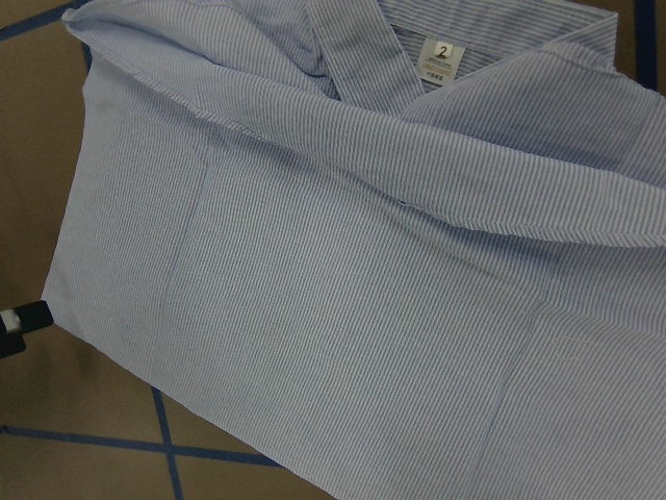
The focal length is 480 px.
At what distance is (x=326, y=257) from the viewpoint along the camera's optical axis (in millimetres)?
331

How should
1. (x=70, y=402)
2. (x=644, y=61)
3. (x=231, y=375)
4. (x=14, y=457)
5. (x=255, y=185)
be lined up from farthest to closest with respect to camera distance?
(x=14, y=457), (x=70, y=402), (x=231, y=375), (x=255, y=185), (x=644, y=61)

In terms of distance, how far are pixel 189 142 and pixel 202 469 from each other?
28.8cm

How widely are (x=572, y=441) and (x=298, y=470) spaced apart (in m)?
0.199

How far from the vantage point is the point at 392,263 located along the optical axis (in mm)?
309

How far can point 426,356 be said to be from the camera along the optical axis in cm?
31.5

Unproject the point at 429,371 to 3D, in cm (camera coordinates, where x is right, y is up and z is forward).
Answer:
(6.2, -8.0, 31.5)

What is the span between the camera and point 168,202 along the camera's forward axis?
0.379 meters

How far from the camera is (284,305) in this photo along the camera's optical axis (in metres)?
0.352

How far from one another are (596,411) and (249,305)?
0.791 ft

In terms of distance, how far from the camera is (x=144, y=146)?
377 millimetres

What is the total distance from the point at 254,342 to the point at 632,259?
25.7cm

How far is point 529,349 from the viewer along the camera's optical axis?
0.950ft

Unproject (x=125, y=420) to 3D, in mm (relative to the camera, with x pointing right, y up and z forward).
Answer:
(-198, -163, 457)

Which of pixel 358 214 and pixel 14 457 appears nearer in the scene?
pixel 358 214

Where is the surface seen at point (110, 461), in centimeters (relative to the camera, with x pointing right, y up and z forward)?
(-22.2, -21.2, 47.7)

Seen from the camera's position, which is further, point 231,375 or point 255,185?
point 231,375

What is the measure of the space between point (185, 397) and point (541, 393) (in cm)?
28.1

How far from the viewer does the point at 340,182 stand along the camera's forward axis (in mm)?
316

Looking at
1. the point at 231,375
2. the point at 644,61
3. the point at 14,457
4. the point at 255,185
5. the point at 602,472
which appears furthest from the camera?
the point at 14,457

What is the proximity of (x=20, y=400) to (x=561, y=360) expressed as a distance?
0.529 m

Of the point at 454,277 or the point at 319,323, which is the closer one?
the point at 454,277

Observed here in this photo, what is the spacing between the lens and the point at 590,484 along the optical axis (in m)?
0.286
